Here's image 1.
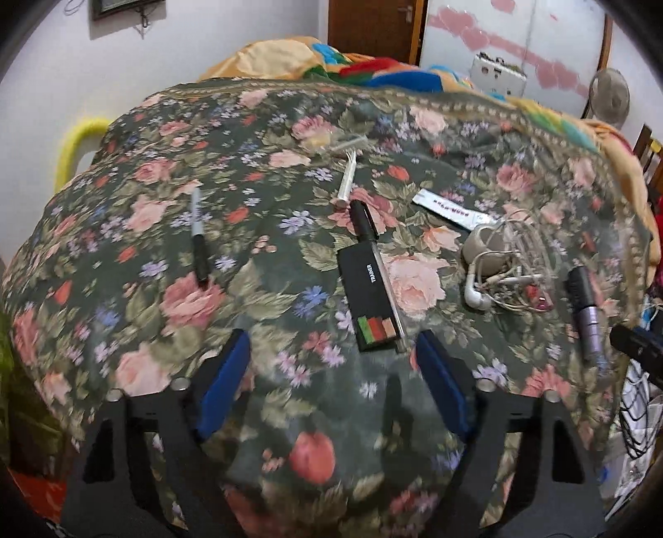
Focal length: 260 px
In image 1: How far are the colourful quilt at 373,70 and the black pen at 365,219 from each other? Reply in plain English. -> The vector from the colourful quilt at 373,70 to the black pen at 365,219 has a length of 411 mm.
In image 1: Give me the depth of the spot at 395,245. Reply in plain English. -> The spot at 395,245 appears at a camera distance of 189 mm.
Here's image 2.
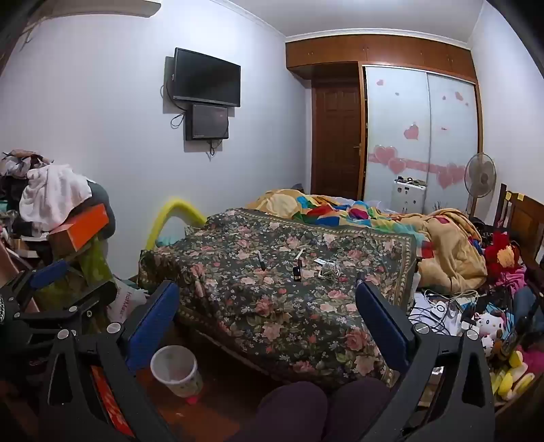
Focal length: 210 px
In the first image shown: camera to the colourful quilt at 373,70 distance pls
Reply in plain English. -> Looking through the camera, the colourful quilt at 373,70 is about 393 mm away.
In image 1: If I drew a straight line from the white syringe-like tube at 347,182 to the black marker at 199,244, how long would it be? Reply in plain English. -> As the crow flies, the white syringe-like tube at 347,182 to the black marker at 199,244 is 139 mm.
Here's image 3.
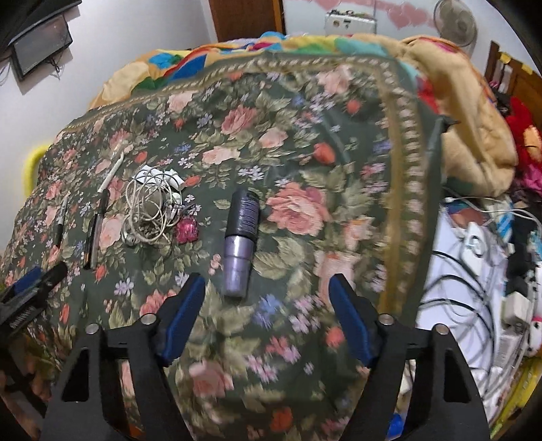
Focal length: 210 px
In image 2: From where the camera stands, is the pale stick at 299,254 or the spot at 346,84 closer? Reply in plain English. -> In the comparison between the pale stick at 299,254 and the spot at 346,84, the closer to the camera is the pale stick at 299,254.
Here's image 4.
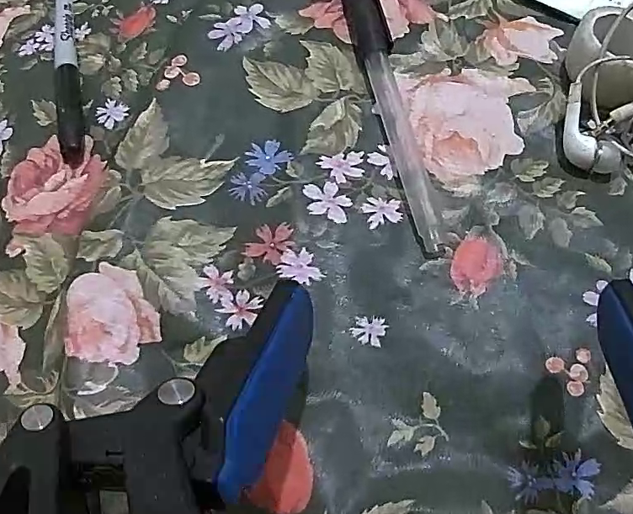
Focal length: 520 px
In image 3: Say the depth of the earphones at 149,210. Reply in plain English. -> The photo places the earphones at 149,210 at a depth of 195 mm.
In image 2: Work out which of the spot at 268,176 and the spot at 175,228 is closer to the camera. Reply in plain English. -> Out of the spot at 268,176 and the spot at 175,228, closest to the camera is the spot at 175,228.
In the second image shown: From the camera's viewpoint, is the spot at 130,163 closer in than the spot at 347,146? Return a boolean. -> True
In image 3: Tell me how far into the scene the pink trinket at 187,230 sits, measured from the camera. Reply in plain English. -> The distance from the camera to the pink trinket at 187,230 is 187 mm.
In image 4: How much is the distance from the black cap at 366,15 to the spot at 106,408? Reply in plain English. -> A straight line from the black cap at 366,15 to the spot at 106,408 would be 171 mm long.
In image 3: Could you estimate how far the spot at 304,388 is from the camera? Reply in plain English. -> The distance from the camera to the spot at 304,388 is 122 mm.
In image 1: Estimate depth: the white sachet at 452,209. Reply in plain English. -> The white sachet at 452,209 sits 210 mm from the camera.
